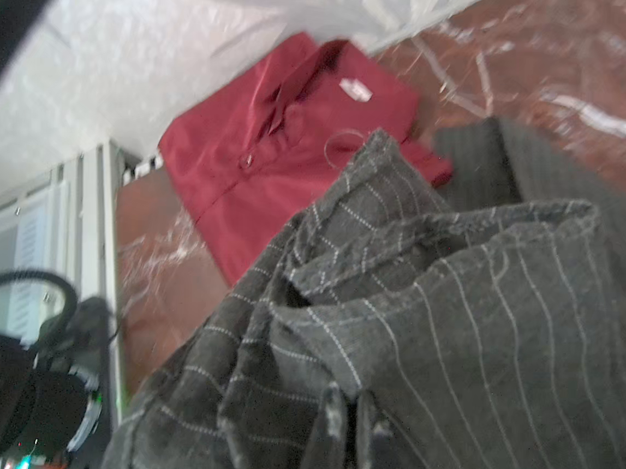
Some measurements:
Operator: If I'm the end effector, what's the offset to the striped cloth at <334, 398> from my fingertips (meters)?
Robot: left: 0.001 metres, up: 0.008 metres and back: 0.004 metres
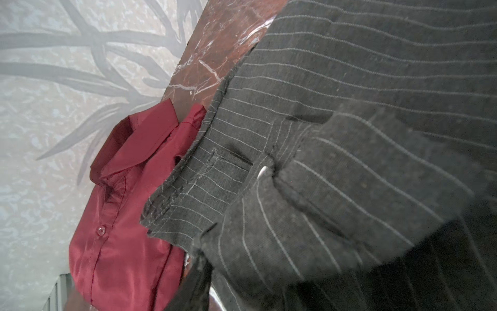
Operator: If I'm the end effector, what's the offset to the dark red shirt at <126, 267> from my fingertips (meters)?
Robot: left: 0.125 metres, down: 0.101 metres and forward: 0.061 metres
